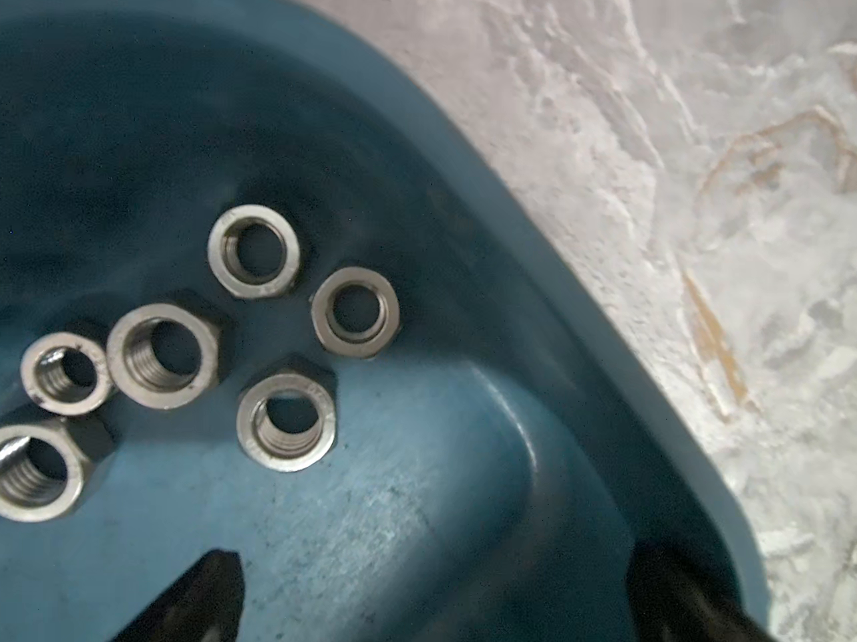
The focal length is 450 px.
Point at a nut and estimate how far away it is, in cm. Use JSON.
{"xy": [37, 469], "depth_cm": 11.5}
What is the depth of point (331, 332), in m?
0.113
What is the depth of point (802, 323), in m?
0.145
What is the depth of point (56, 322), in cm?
11.0
